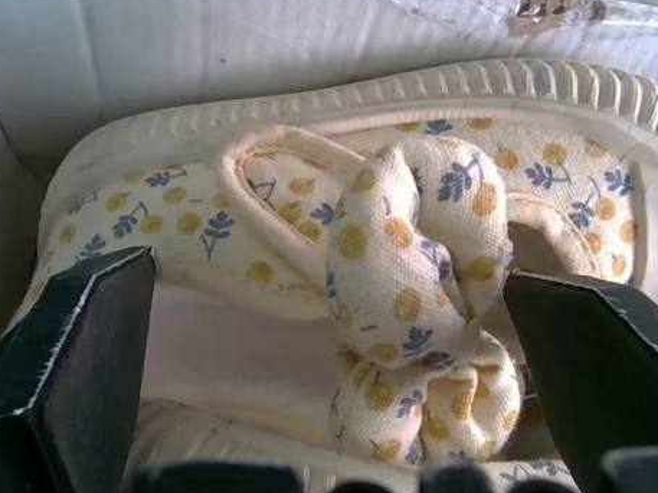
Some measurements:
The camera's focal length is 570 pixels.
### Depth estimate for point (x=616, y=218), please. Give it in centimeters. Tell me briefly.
The camera sees point (x=616, y=218) at a depth of 13.1 centimetres.

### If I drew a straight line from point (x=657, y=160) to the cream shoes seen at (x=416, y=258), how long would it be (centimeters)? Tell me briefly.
Point (x=657, y=160) and the cream shoes seen at (x=416, y=258) sit about 7.5 centimetres from each other.

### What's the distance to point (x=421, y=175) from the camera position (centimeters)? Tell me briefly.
Looking through the camera, point (x=421, y=175) is about 9.9 centimetres away.

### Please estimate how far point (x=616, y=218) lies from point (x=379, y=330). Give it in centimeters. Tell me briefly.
The distance from point (x=616, y=218) to point (x=379, y=330) is 7.2 centimetres.

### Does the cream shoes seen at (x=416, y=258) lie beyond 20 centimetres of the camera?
nope

